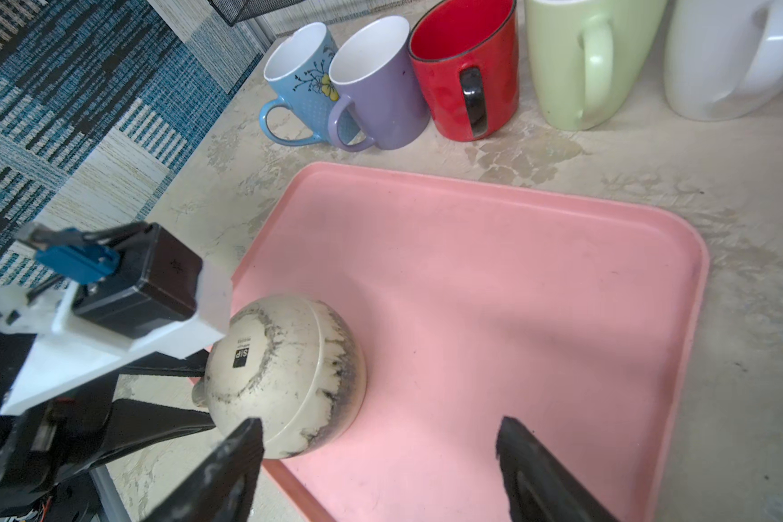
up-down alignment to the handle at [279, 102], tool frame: 3.5 in up.
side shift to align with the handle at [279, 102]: 4.2 in to the left.
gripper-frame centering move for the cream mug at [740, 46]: 7.7 in to the right and 4.5 in up.
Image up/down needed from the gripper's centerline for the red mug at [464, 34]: Up.
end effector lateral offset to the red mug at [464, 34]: 3.3 in to the right.
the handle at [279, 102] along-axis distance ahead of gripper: 12.2 in.
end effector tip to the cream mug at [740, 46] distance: 10.3 in.
